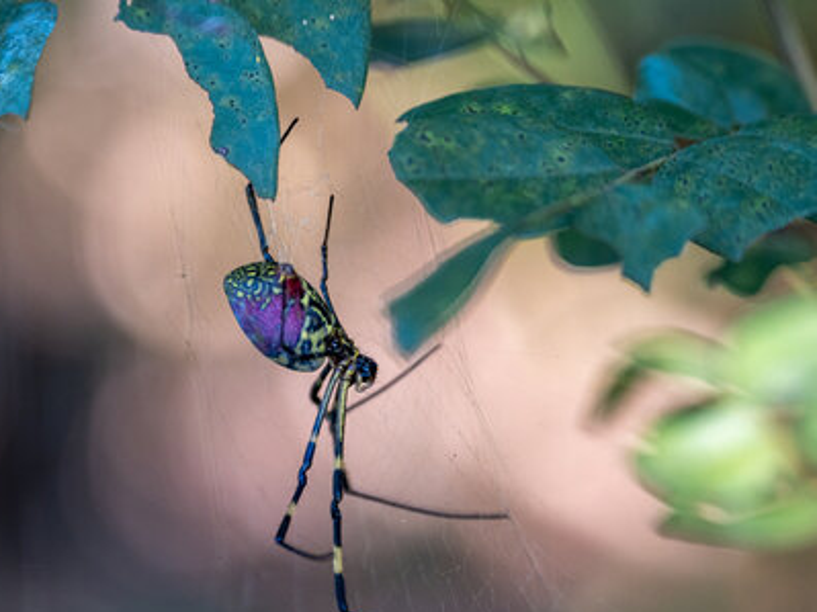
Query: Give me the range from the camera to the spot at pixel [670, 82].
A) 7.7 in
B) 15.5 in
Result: A)
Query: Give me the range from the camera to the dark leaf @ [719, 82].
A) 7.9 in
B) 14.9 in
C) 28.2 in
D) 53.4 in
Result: A)
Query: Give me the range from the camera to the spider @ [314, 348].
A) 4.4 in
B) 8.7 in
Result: B)
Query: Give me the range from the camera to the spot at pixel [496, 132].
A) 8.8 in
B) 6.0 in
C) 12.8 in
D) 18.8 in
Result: B)
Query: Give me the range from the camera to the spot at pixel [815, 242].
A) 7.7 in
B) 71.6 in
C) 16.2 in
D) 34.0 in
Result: A)
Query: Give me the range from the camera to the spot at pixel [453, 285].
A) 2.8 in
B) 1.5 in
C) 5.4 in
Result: C)
